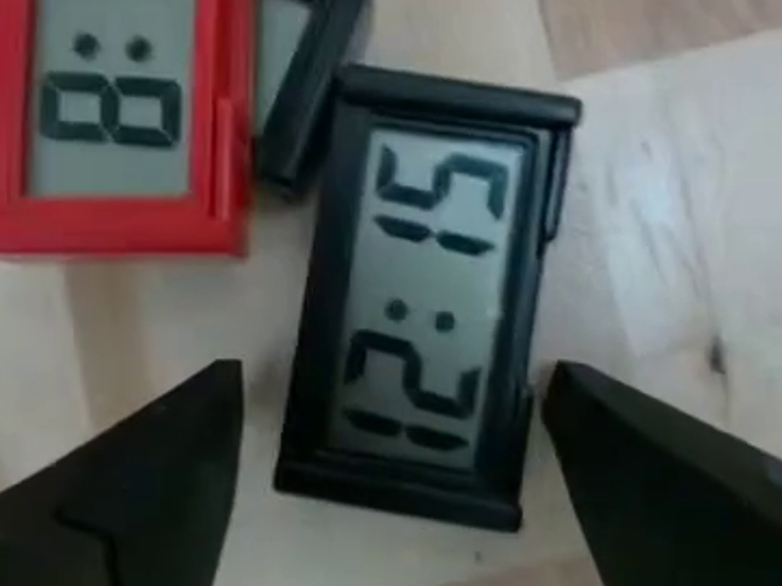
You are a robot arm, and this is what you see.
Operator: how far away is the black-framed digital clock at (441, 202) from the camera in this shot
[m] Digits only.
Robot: 0.098
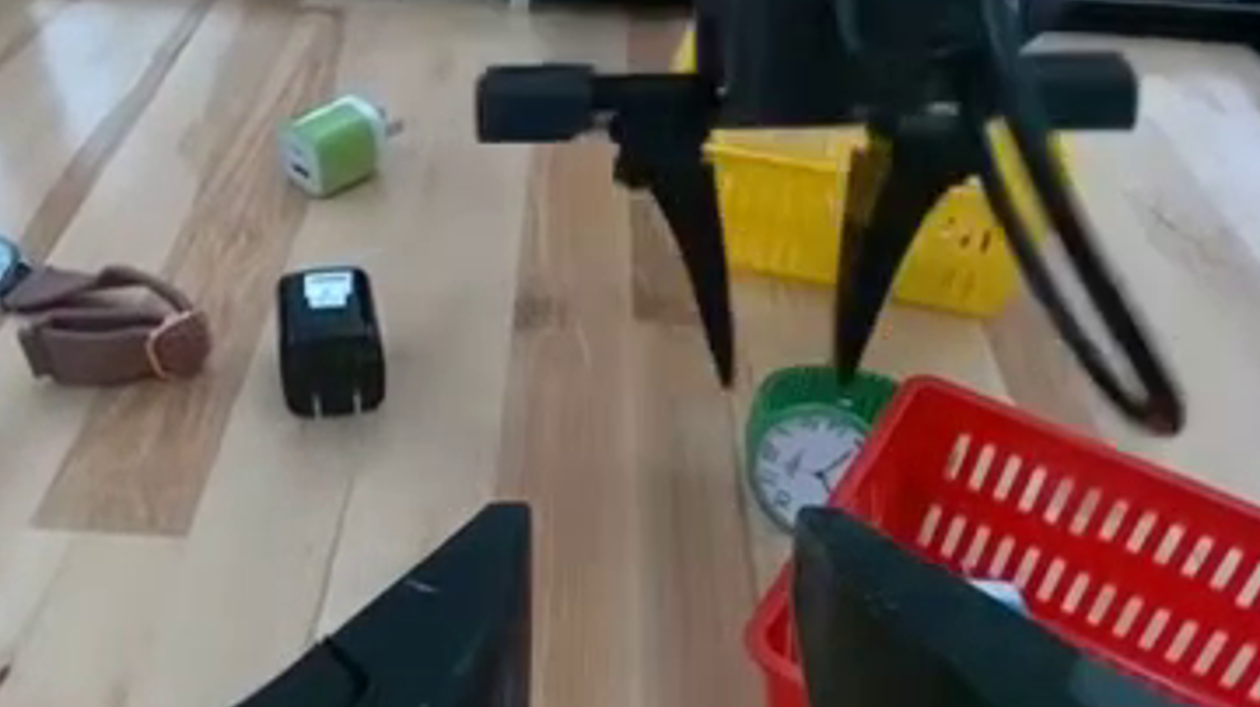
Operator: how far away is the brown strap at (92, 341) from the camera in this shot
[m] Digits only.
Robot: 0.362
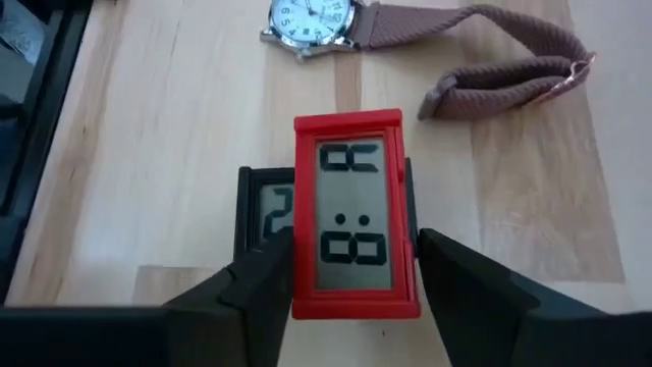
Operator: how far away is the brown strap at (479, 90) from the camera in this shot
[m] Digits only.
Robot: 0.112
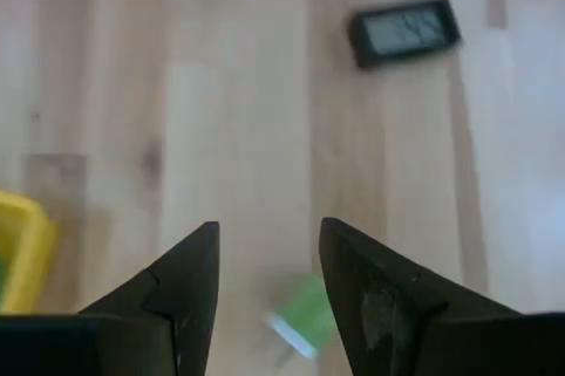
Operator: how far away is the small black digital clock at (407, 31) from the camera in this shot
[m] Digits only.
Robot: 0.230
